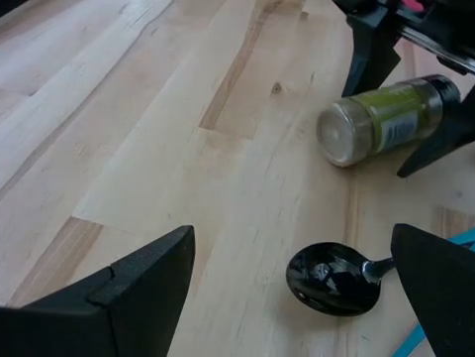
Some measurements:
The width across the jar near (380, 134) works out to 4.2 cm.
The distance from the camera to the jar near (380, 134) is 20.8 cm.
Judging from the image, the jar near (380, 134) is about 10.9 cm long.
